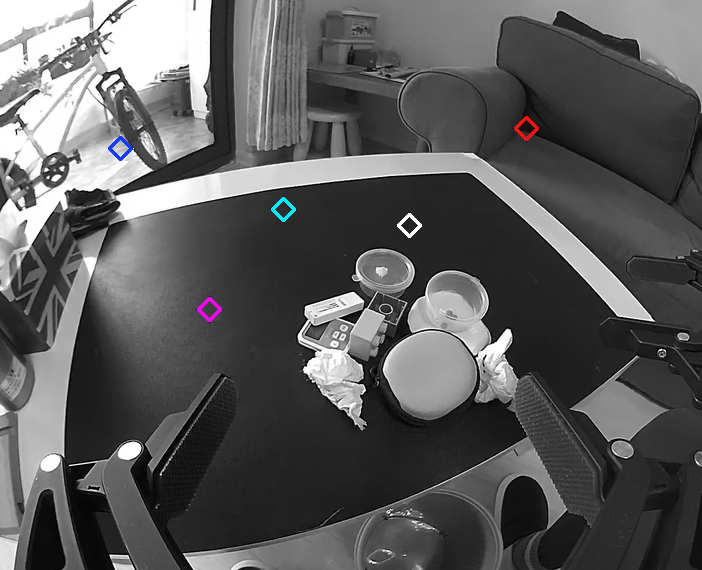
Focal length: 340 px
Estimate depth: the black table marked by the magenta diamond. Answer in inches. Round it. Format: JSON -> {"answer_in": 13}
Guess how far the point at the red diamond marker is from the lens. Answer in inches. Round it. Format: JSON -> {"answer_in": 39}
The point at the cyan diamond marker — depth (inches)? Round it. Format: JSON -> {"answer_in": 18}
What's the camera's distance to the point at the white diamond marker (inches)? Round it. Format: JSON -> {"answer_in": 17}
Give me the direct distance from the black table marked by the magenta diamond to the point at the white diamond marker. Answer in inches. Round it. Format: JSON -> {"answer_in": 11}
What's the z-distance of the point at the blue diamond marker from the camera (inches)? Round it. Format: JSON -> {"answer_in": 57}
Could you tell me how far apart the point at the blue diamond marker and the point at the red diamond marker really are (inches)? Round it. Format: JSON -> {"answer_in": 78}
